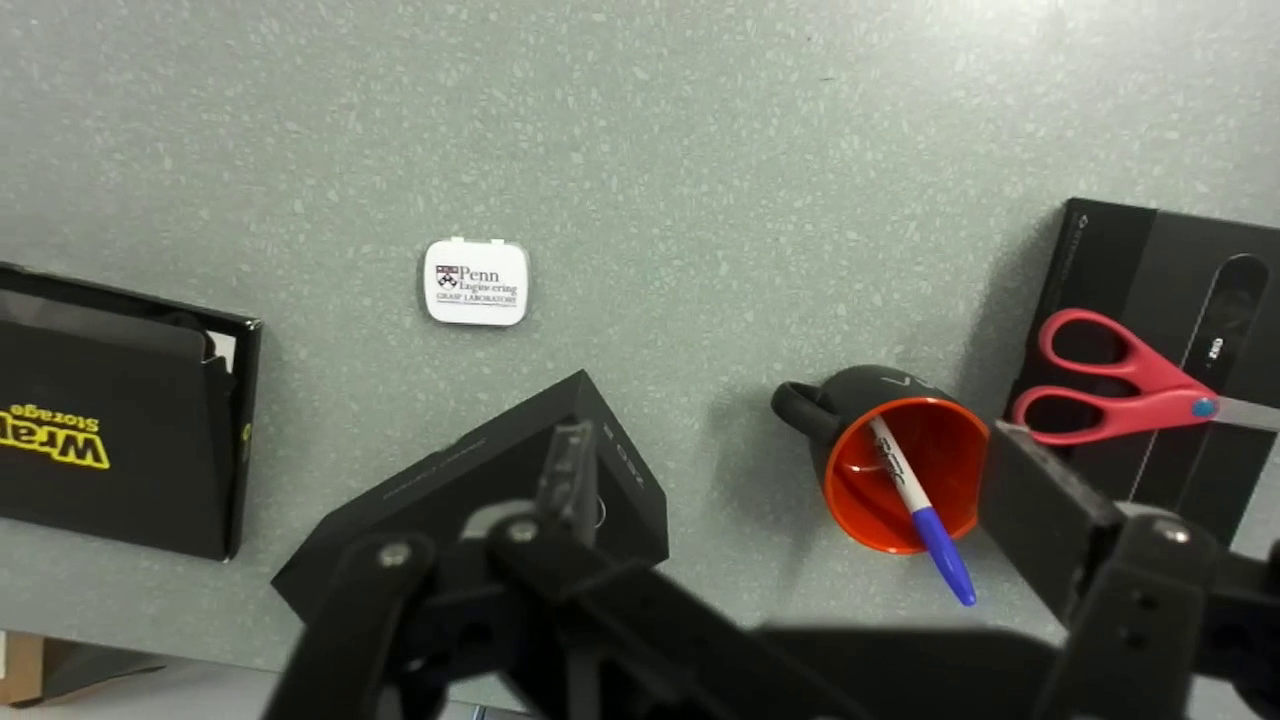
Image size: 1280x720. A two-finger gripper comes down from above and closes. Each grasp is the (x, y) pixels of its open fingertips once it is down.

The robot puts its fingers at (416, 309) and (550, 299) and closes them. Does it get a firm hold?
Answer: Yes

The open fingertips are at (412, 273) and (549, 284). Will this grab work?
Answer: Yes

